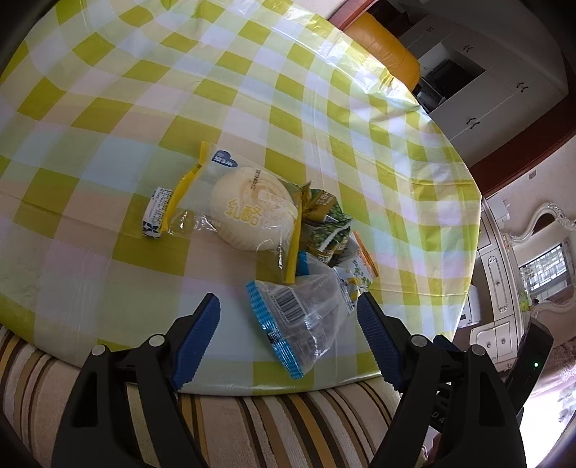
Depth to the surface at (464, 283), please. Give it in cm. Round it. 35cm
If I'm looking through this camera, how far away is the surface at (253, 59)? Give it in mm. 307mm
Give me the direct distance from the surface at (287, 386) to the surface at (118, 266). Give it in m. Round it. 0.16m
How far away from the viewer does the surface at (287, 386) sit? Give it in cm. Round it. 15cm
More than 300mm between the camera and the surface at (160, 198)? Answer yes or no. no
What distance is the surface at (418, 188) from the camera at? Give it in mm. 427mm
